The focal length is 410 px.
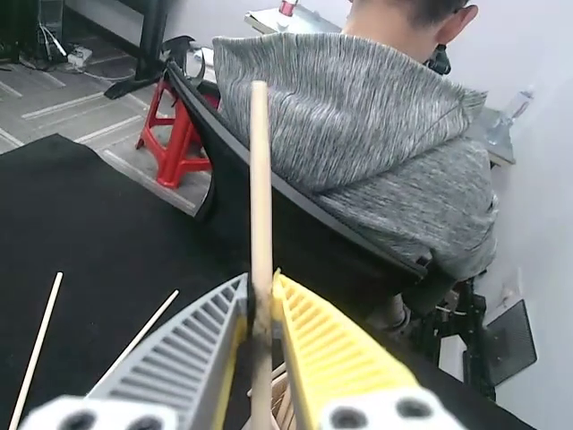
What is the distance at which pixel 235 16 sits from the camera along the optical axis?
2178 millimetres

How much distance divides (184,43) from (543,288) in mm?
1591

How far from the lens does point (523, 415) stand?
117.2 cm

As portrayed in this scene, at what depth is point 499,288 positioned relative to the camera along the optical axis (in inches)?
67.18

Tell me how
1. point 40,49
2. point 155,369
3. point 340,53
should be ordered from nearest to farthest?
point 155,369
point 340,53
point 40,49

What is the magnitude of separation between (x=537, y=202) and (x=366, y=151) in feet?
5.083

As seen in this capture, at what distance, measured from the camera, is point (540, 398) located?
1152 mm

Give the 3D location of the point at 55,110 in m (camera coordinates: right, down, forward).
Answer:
(-1.000, -0.449, 1.843)

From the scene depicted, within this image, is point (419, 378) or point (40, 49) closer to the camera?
point (419, 378)

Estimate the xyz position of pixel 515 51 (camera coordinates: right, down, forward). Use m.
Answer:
(0.950, -0.632, 1.624)

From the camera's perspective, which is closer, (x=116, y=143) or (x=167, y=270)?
(x=167, y=270)

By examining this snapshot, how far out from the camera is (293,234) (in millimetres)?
556

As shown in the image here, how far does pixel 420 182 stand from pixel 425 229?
0.237 ft

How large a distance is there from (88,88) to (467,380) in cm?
211.5

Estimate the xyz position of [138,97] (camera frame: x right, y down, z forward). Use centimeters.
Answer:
(-73.9, -60.3, 217.9)

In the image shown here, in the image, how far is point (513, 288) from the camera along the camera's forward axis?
1.609m

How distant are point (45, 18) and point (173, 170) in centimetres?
122.1

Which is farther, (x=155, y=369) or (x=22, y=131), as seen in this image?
(x=22, y=131)

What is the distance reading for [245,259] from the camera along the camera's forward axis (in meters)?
0.601

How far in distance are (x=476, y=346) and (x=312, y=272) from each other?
123.0 cm

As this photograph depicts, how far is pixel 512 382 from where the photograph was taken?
1.299 metres

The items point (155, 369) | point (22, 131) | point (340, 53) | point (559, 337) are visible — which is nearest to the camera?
point (155, 369)

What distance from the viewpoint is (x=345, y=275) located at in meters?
0.566
